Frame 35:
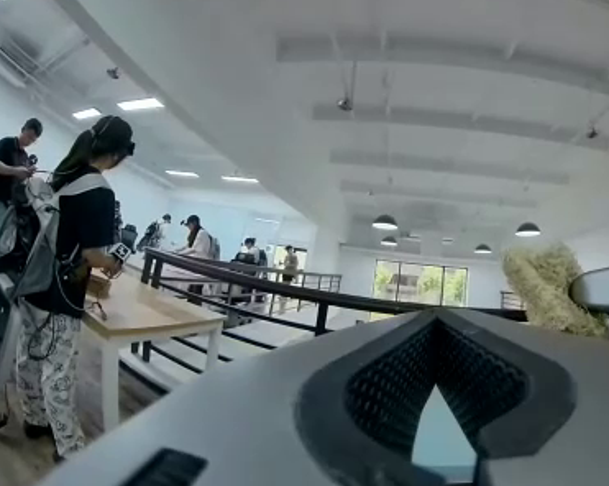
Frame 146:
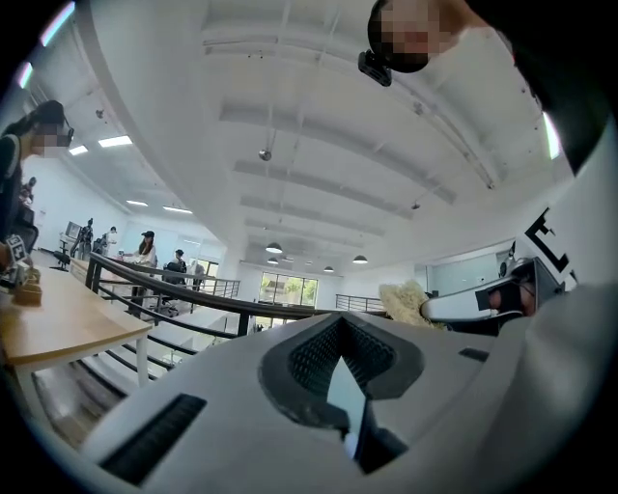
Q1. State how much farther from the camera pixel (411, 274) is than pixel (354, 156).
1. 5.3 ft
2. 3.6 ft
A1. 1

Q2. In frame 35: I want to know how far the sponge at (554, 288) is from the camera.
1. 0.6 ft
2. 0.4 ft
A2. 2

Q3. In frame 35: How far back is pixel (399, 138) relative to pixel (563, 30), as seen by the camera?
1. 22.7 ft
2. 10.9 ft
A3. 2

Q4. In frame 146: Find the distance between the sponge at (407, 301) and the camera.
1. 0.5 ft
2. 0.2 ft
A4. 1

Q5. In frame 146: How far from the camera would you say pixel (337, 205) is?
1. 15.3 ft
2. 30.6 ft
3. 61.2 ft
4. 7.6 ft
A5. 1

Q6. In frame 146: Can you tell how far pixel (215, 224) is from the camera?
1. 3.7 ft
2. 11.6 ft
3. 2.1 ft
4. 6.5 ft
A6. 2

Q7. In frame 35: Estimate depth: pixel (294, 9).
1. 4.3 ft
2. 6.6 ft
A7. 2

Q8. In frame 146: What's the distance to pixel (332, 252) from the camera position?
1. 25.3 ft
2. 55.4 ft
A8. 1

